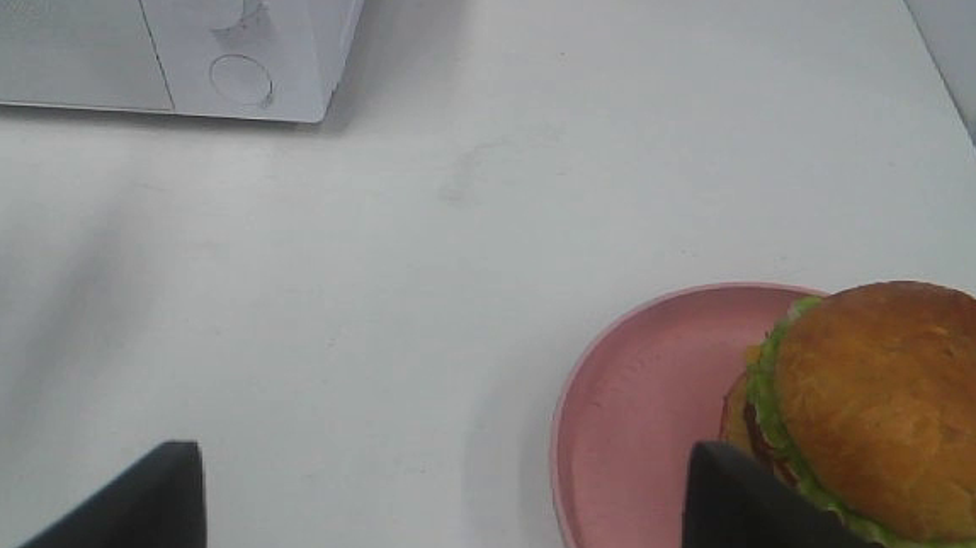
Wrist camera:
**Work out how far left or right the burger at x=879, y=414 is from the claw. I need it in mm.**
173 mm to the right

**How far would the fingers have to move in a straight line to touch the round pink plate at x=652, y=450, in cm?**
approximately 28.1 cm

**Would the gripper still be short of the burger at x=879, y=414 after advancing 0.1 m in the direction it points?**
yes

